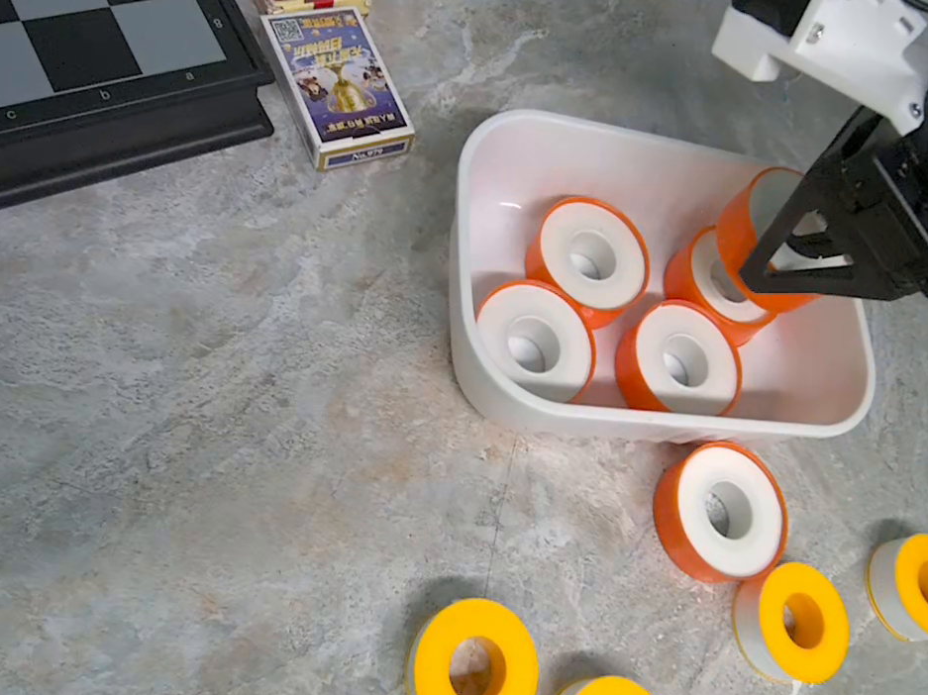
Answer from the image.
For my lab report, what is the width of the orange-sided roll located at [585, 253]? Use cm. roughly 7.0 cm
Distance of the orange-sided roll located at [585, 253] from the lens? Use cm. roughly 41.3 cm
